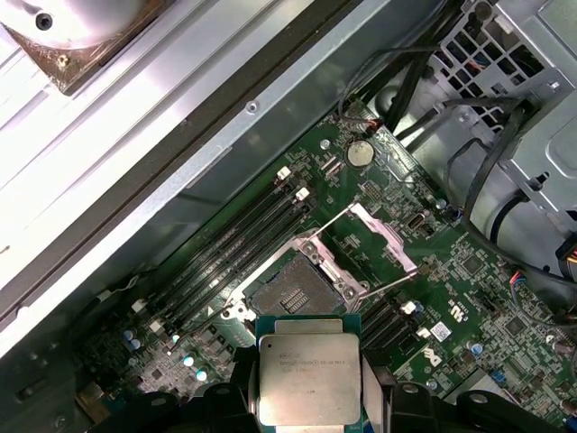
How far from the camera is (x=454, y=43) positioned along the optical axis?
24.4 cm

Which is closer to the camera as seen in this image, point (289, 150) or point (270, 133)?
point (270, 133)

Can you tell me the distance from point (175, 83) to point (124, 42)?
0.176ft

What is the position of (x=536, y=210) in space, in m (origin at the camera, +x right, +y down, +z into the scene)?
(0.201, -0.009, 0.286)

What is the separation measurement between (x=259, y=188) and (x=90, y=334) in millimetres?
179

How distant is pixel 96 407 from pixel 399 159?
296mm

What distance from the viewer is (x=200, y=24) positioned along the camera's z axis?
0.300 metres

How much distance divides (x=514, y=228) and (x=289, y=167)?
7.44 inches

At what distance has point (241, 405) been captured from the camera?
0.099 metres

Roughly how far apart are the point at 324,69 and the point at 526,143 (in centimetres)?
12.6

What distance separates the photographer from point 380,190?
277 mm

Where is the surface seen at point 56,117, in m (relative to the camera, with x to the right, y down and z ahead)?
(-0.198, -0.088, 0.301)

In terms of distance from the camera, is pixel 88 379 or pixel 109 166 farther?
pixel 109 166

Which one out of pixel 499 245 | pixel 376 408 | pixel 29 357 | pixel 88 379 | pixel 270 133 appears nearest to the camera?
pixel 376 408

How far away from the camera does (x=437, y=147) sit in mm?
290

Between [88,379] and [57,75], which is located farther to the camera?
[57,75]

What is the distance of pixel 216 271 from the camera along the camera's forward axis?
10.98 inches

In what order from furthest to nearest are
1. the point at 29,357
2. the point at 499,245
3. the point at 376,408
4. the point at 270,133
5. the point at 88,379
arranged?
the point at 499,245, the point at 88,379, the point at 29,357, the point at 270,133, the point at 376,408

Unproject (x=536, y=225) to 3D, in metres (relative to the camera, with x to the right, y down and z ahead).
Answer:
(0.202, 0.003, 0.287)

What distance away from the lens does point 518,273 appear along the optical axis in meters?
0.257

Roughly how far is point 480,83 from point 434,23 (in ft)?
0.176

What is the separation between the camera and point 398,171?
0.277m

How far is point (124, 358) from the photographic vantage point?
283 millimetres
